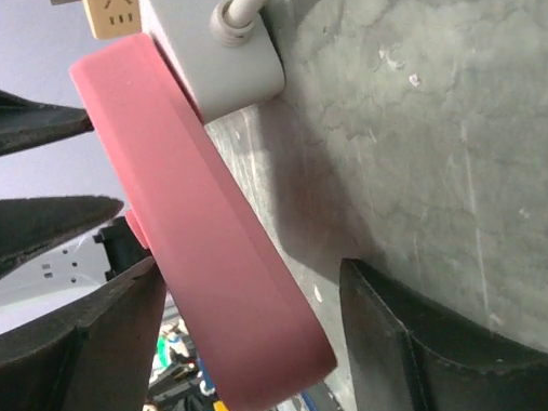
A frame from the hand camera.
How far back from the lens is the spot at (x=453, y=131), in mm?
82mm
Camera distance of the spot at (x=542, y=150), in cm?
6.5cm
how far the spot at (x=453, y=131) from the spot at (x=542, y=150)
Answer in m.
0.019m
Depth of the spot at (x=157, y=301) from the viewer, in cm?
14.7cm
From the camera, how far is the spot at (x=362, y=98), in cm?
10.9cm
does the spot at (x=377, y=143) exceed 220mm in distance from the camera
nope
